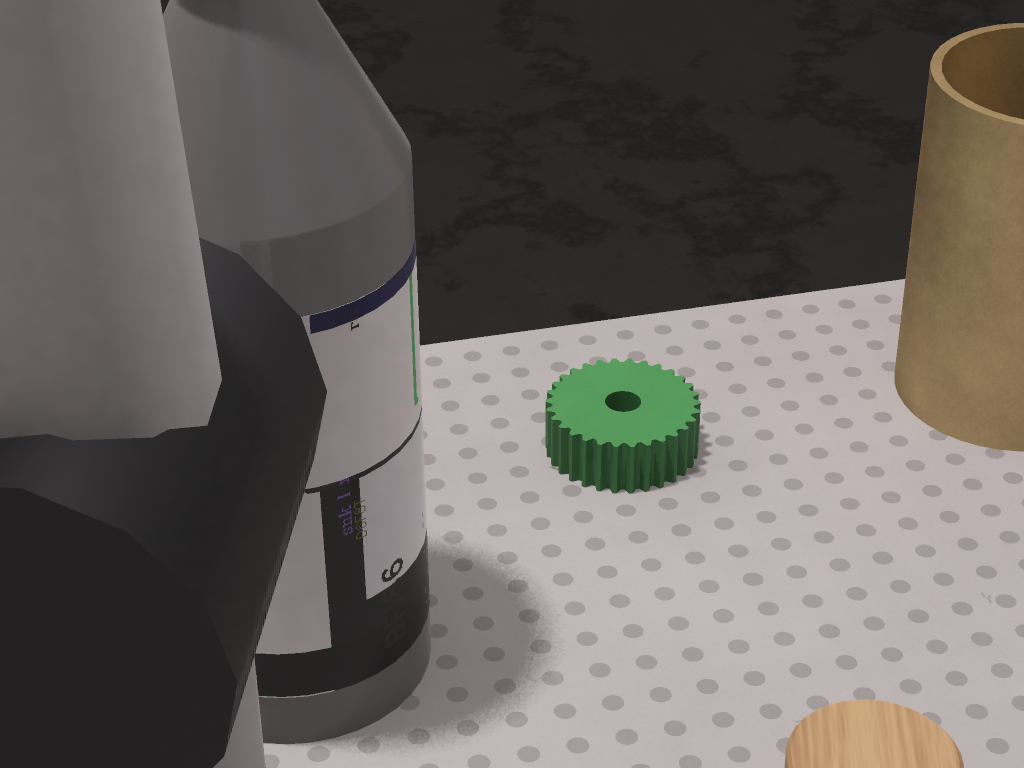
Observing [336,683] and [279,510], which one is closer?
[279,510]

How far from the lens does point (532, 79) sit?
2543mm

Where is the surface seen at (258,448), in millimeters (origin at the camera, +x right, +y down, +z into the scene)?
(-37, 9, 303)

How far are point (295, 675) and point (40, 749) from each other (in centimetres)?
19.5

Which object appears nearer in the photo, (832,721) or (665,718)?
(832,721)

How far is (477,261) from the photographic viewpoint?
219.1 cm

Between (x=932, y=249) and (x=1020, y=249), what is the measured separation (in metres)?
0.03

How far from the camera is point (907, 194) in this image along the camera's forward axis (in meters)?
2.30

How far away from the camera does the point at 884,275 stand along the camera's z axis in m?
2.16

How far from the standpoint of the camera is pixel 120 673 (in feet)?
0.93

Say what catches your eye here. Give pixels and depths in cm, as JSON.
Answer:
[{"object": "gear", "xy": [622, 425], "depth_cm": 57.8}]

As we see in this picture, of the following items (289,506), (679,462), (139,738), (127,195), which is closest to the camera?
(127,195)

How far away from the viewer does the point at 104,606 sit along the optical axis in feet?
0.91

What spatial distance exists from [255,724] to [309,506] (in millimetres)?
129

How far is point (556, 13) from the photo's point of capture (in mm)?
2701

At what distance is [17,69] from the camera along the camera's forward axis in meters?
0.25

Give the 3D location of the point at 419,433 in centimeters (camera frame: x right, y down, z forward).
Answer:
(-2.1, 1.1, 48.1)

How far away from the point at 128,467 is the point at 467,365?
356mm
